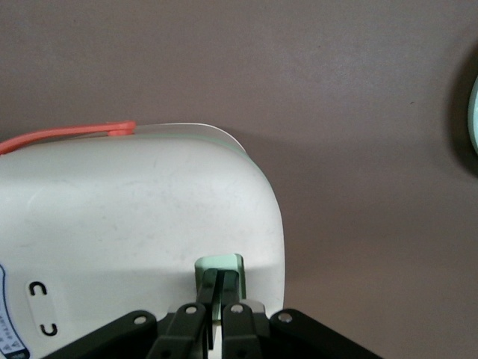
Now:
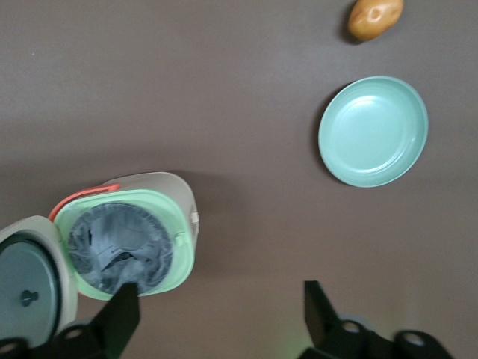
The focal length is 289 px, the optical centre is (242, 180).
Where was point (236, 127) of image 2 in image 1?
[336, 63]
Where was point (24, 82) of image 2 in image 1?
out of view
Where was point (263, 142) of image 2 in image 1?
[374, 96]
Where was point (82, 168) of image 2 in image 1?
[52, 107]
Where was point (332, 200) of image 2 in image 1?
[459, 202]
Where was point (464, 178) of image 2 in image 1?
out of view
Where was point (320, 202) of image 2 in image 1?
[439, 204]
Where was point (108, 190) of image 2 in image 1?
[110, 133]
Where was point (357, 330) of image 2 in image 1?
on the gripper
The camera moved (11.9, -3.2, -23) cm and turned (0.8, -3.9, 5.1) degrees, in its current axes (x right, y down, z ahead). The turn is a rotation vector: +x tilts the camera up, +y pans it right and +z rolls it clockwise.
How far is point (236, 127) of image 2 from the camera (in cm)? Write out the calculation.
In image 1: (336, 63)
Lens distortion: small
Without the rotation = (336, 63) rotated by (-0.8, 3.9, -5.1) degrees = (347, 56)
Disparity in x = 347 - 236 = 111 px
Pixels from centre = 347 - 242 = 105 px
Depth = (focal length * move right - pixels from centre * move ahead) / disparity = (289 * 11.9 - 105 * (-23)) / 111 = (3439.1 - (-2415)) / 111 = 5854.1 / 111 = 52.7 cm
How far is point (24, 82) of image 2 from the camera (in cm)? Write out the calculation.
In image 1: out of view, so can't triangulate
Estimated depth ≈ 49.4 cm
